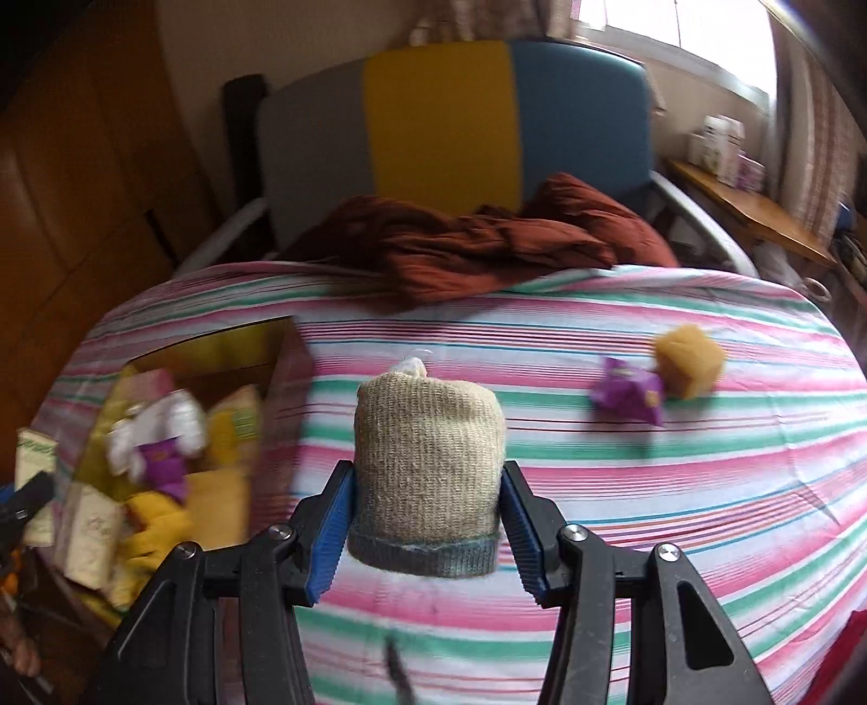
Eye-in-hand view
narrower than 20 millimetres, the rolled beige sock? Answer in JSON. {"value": false}
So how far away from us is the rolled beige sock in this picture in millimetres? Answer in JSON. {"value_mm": 103}
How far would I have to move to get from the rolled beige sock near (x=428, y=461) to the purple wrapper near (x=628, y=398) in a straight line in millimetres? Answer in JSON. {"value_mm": 198}
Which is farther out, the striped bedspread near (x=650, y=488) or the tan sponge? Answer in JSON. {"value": "tan sponge"}
